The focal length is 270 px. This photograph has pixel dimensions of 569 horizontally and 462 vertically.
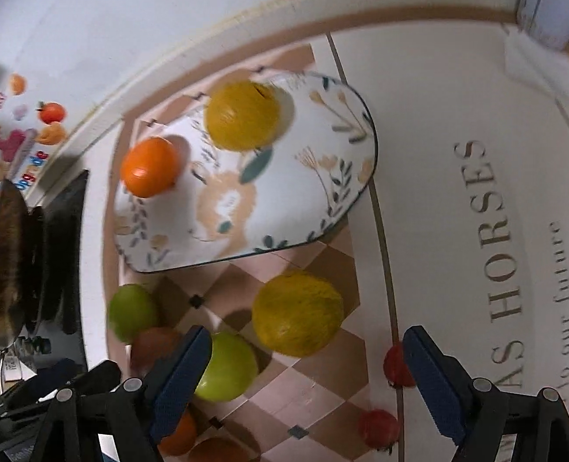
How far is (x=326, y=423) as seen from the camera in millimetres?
171

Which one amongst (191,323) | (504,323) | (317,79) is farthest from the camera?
(191,323)

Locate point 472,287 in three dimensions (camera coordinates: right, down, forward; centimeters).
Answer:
(13.3, 3.8, 15.5)

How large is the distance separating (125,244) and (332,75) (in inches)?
10.76

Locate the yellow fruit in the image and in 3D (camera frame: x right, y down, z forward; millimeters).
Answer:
(297,313), at (7, 46, 146)

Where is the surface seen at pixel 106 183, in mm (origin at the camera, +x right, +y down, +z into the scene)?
(-270, -78, 341)

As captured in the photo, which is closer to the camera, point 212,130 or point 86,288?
point 212,130

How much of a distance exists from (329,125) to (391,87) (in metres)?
0.074

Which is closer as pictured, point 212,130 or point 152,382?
point 152,382

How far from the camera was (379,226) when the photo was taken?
0.623 ft

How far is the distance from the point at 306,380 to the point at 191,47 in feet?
1.286

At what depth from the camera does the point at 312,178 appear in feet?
0.681

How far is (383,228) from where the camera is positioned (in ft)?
0.618

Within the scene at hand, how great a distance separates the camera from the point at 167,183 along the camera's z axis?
25.0 centimetres

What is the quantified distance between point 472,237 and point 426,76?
0.156 meters

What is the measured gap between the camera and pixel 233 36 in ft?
0.895

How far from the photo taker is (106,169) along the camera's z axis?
0.350 meters

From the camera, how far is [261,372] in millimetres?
199
